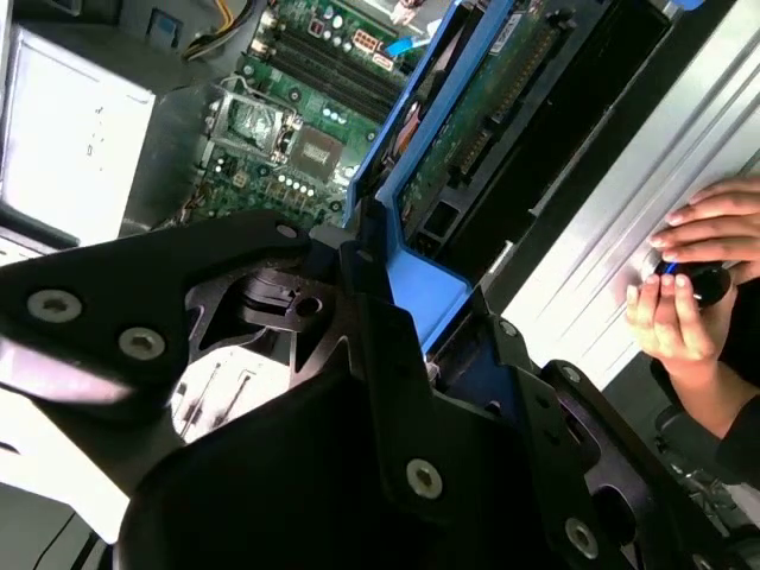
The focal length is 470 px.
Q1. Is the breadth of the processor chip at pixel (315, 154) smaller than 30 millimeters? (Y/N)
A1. N

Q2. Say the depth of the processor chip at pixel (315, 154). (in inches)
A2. 17.0 inches.

